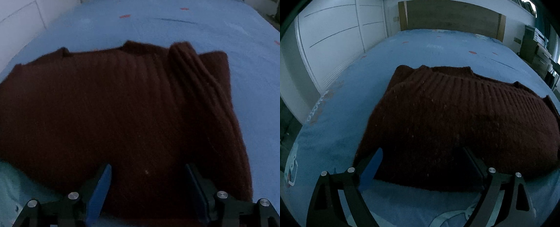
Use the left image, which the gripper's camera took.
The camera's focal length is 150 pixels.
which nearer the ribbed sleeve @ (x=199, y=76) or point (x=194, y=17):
The ribbed sleeve @ (x=199, y=76)
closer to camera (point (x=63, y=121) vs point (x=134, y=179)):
Point (x=134, y=179)
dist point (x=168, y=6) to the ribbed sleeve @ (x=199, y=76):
542 mm
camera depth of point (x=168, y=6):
495 mm
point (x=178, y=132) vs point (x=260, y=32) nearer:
Point (x=178, y=132)
